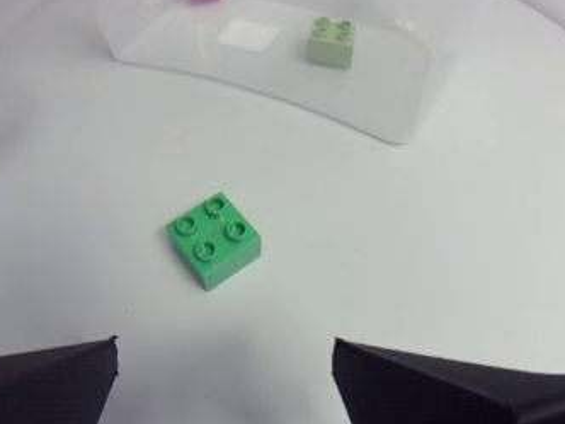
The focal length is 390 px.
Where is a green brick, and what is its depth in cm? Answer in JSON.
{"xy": [213, 234], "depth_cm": 17.1}
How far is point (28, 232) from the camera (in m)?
0.201
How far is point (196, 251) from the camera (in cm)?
16.4
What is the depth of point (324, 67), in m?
0.246
